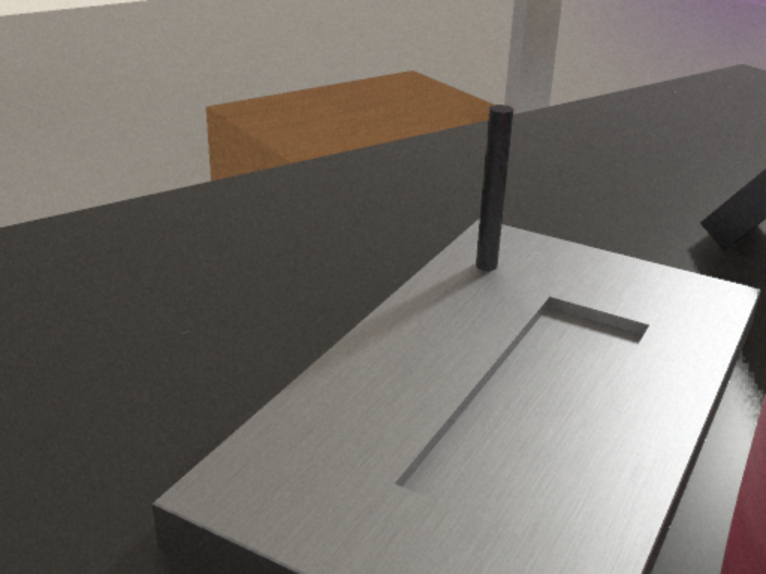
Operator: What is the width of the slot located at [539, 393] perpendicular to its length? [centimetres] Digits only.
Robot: 4
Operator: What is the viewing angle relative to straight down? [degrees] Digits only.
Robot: 61
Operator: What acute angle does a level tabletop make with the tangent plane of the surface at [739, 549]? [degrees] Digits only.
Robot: 88
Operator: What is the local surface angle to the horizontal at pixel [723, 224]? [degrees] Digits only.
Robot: 90
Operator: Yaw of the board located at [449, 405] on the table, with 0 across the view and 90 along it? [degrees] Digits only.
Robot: 60
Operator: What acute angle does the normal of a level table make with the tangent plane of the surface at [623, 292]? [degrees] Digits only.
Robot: 90
